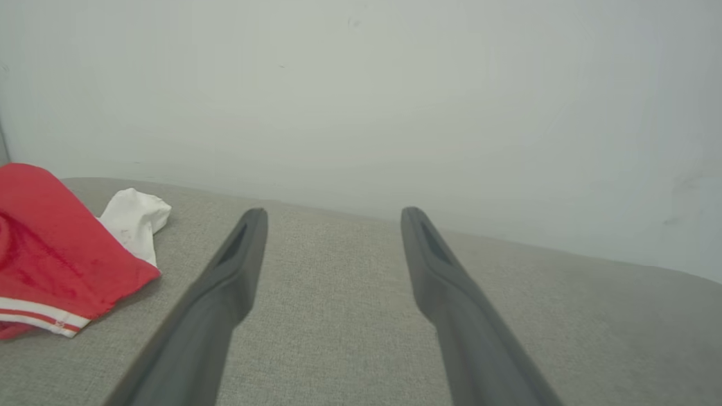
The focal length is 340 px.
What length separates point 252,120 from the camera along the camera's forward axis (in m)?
0.625

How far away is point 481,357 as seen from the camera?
6.2 cm

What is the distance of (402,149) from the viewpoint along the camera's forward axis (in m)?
0.653

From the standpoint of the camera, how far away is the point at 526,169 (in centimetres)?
67.5

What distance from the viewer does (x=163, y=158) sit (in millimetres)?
659

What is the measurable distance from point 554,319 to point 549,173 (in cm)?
40.2

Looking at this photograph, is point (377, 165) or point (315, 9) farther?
point (377, 165)

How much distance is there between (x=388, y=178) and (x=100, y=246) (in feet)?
1.655

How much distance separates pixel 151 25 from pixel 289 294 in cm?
54.0

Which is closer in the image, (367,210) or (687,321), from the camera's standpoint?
(687,321)

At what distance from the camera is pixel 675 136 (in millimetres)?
646

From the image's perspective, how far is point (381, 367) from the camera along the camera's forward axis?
268mm

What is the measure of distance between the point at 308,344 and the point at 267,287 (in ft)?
0.243

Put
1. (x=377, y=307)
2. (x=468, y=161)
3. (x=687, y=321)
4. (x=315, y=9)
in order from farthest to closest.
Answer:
(x=468, y=161), (x=315, y=9), (x=687, y=321), (x=377, y=307)

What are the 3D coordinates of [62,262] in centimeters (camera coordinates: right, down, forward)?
(-23.5, 4.8, 25.0)

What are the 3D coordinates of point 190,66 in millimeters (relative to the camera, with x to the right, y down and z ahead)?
(-303, -244, 578)

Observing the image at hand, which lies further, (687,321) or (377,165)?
(377,165)

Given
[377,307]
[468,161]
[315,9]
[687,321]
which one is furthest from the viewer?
[468,161]

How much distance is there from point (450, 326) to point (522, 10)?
63.3 centimetres

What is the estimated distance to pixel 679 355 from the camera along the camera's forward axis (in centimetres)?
35.5

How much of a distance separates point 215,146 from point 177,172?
0.106m

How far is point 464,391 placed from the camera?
64 millimetres

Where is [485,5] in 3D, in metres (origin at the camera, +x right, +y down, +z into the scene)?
(0.203, -0.322, 0.541)
